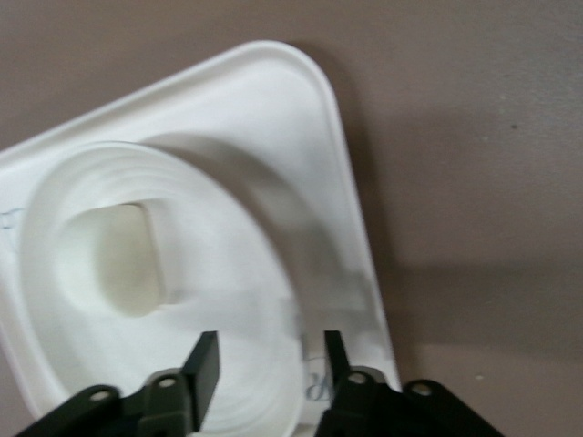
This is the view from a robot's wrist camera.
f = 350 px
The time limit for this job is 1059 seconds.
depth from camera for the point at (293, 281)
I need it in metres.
0.188 m or so.

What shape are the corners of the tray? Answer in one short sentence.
The tray's corners are rounded.

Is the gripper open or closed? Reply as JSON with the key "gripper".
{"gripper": "open"}

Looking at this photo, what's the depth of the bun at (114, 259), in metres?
It's about 0.183 m away.

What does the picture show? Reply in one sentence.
A black two-fingered gripper is above a white plate holding a pale, rounded object, with the plate resting on a white tray on a brownish surface.

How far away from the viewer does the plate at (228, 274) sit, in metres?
The camera is 0.201 m from the plate at (228, 274).

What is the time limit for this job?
1059 seconds

